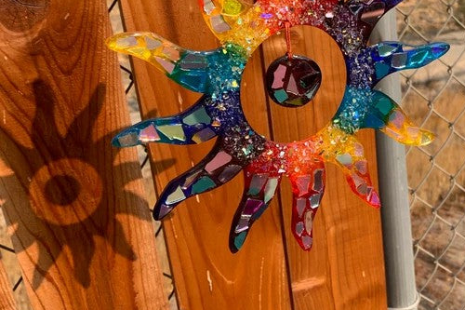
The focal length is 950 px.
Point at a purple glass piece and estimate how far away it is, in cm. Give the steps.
Pixel: (293, 80)
Endpoints: (267, 89), (320, 71)
Size in the image = √((320 - 267)² + (89 - 71)²) = 56 px
Physical size ≈ 4.9 cm
Distance = focal length · physical size / size in the image = 950 · 4.9 / 56 = 83.1 cm
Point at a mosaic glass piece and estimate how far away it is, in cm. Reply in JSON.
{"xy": [281, 73], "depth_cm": 82.9}
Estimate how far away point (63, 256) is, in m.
1.012
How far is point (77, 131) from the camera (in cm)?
97.3
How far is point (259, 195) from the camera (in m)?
0.879
